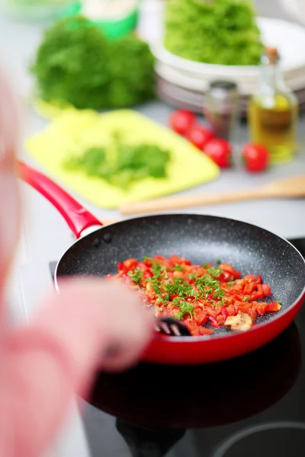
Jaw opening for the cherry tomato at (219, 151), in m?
~0.04 m.
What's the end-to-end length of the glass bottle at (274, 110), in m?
~0.16 m.
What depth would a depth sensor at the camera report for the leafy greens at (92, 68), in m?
~1.59 m.
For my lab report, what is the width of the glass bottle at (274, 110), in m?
~0.07 m.
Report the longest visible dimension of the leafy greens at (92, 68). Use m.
~0.19 m.
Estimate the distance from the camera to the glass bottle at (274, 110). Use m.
~1.42 m.
